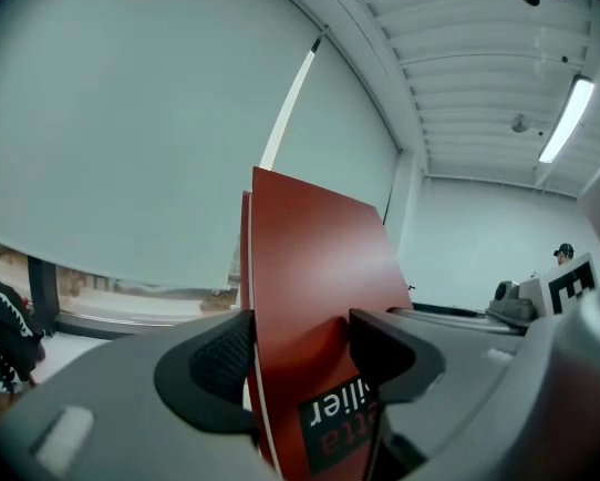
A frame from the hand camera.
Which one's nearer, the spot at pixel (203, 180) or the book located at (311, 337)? the book located at (311, 337)
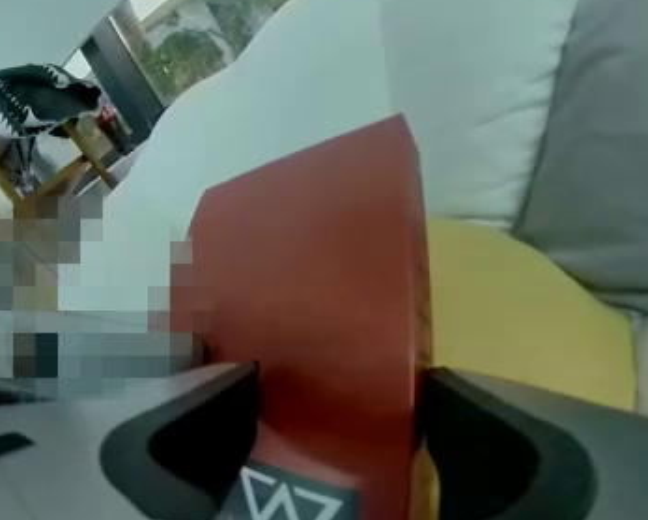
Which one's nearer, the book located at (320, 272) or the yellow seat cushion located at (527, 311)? the book
